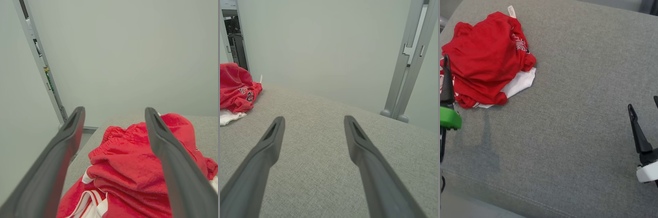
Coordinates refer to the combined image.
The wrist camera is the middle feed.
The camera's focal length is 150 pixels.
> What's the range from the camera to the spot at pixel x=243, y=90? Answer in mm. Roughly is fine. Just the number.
340
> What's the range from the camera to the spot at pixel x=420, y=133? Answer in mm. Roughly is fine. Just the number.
331
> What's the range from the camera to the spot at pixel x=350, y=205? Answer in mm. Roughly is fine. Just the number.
173
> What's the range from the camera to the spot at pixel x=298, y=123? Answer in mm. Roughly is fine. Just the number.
307
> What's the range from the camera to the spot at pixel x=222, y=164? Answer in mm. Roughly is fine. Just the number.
206
